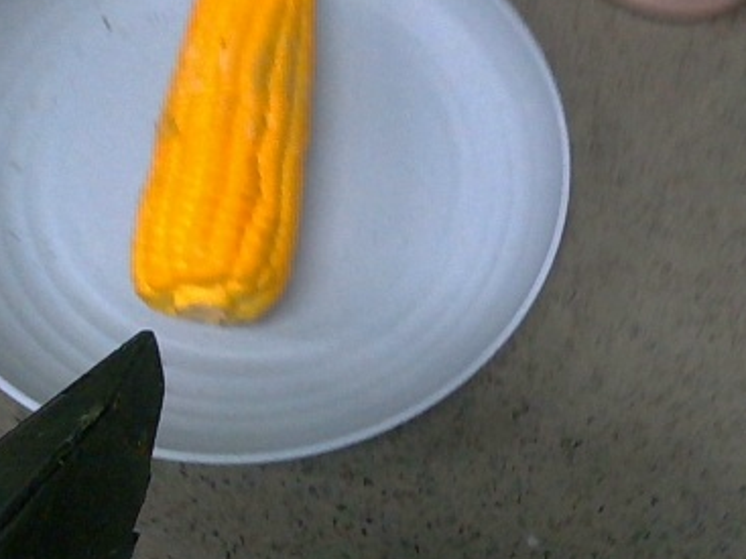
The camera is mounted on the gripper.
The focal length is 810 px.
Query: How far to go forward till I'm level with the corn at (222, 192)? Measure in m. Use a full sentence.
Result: The approach depth from the fingertips to the corn at (222, 192) is about 0.129 m.
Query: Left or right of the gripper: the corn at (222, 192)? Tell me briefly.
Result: Measured against the claw, the corn at (222, 192) lies left.
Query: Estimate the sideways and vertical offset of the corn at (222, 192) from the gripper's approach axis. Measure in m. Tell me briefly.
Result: Shift 0.066 m to the left and 0.056 m down.
